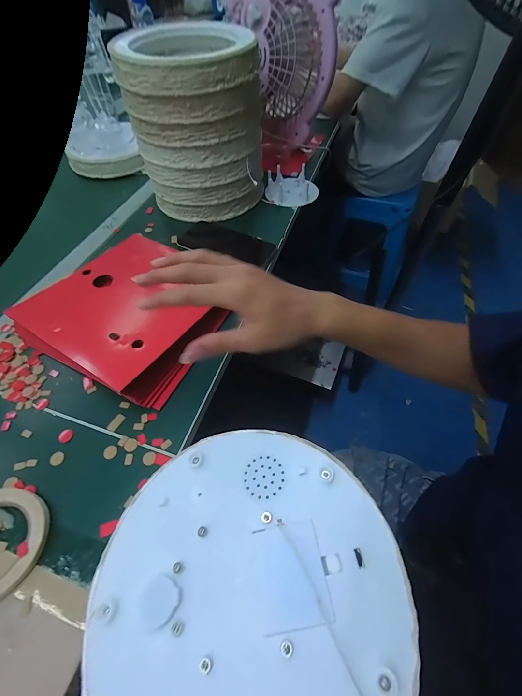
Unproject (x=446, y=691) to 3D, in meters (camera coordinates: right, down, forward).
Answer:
(0.160, 0.296, 0.253)

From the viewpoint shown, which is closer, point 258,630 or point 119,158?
point 258,630

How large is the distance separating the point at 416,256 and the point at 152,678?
1724 mm

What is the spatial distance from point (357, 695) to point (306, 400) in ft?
3.12

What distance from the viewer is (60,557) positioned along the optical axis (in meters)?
0.26

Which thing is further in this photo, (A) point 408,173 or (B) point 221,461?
(A) point 408,173

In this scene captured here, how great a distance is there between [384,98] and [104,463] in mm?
1046

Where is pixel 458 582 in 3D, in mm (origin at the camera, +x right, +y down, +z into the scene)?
(202, 240, 301)

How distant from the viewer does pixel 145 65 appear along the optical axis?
37.6 cm

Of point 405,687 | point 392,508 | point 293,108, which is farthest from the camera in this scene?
point 293,108

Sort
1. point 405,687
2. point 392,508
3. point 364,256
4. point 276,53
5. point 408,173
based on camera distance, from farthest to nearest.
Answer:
point 364,256, point 408,173, point 276,53, point 392,508, point 405,687

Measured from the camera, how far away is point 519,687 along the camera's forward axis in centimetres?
24.3

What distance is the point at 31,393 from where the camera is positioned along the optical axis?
35.2 centimetres

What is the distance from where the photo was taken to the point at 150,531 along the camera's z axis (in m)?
0.23

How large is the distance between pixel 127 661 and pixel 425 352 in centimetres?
33.6

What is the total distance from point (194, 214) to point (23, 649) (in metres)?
0.57

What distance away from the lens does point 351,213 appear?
107.8 centimetres

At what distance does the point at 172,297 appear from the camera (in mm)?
244

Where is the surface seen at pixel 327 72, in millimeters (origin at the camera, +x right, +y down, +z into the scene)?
(131, -539, 576)

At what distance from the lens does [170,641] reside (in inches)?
7.28

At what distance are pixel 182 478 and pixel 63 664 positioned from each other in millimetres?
154

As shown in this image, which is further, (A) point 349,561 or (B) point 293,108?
(B) point 293,108

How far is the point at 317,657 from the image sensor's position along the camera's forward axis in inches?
6.70
